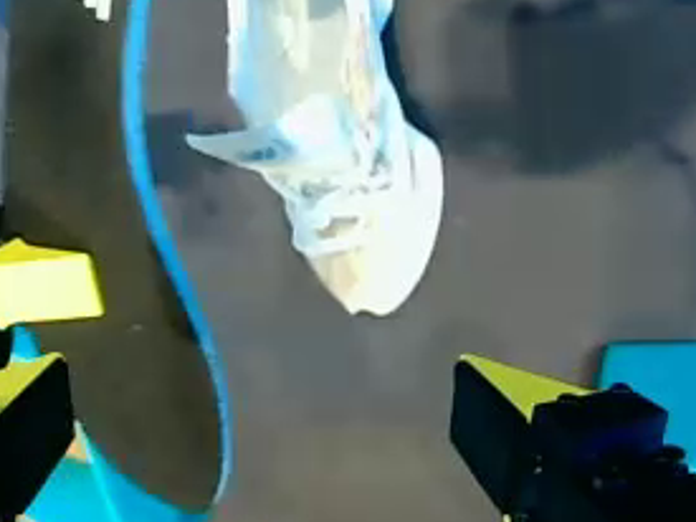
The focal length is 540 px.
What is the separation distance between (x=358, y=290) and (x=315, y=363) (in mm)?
139

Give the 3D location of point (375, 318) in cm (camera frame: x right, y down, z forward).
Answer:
(2.3, 4.6, 43.3)

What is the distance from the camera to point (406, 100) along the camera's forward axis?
36.3 centimetres

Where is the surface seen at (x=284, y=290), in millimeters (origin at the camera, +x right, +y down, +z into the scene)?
(-53, 25, 454)

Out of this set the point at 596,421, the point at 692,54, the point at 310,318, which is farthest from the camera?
the point at 310,318

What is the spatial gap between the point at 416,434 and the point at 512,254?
0.187 m

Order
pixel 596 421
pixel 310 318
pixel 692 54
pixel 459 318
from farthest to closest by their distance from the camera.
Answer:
pixel 310 318, pixel 459 318, pixel 692 54, pixel 596 421

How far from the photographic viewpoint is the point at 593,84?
1.037 feet

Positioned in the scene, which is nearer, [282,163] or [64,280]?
[64,280]

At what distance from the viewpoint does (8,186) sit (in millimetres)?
156

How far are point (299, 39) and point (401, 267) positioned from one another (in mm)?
168

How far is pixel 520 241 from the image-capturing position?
372mm

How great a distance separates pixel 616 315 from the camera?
36.4cm

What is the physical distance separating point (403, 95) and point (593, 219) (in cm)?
16.1

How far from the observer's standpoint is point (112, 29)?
12.0 centimetres

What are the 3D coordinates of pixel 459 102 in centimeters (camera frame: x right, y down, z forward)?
(7.9, -10.5, 35.2)

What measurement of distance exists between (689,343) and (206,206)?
417mm

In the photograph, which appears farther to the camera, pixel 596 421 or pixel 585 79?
pixel 585 79

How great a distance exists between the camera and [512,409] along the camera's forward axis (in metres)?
0.088

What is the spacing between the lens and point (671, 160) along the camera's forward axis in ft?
1.031

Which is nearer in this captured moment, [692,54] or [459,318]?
[692,54]

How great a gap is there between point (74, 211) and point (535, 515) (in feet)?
0.473

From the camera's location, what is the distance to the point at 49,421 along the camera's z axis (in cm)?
9.5
